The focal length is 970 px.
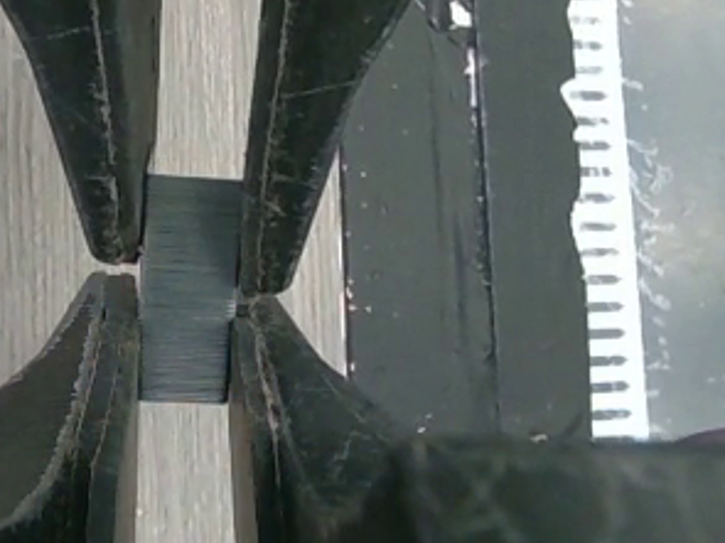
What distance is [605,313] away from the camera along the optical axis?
422 millimetres

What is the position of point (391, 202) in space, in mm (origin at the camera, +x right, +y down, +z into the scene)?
(11, -28, 390)

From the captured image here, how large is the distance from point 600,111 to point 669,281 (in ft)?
0.252

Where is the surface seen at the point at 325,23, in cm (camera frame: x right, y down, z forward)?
(-0.3, -2.1, 8.3)

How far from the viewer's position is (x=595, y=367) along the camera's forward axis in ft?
1.374

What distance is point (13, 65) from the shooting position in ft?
1.113

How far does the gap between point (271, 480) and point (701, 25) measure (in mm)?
420

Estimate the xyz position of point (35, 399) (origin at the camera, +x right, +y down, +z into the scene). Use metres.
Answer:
(-0.032, 0.013, 0.092)

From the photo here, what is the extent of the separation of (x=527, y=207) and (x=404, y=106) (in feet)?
0.216

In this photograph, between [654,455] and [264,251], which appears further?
[264,251]

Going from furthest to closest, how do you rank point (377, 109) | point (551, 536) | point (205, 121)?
point (377, 109), point (205, 121), point (551, 536)

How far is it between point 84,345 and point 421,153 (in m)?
0.298

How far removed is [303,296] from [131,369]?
0.266m

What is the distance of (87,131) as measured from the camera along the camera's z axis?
0.309 ft

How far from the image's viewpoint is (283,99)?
0.091m

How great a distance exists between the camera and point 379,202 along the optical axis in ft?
1.275

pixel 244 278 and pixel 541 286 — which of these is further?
pixel 541 286

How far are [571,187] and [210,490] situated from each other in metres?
0.192

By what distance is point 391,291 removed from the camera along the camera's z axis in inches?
15.31

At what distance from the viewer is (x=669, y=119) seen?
43.7cm

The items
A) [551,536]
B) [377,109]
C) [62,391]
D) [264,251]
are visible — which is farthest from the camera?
[377,109]

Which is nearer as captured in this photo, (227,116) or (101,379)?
(101,379)

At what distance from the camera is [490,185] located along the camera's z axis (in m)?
0.405
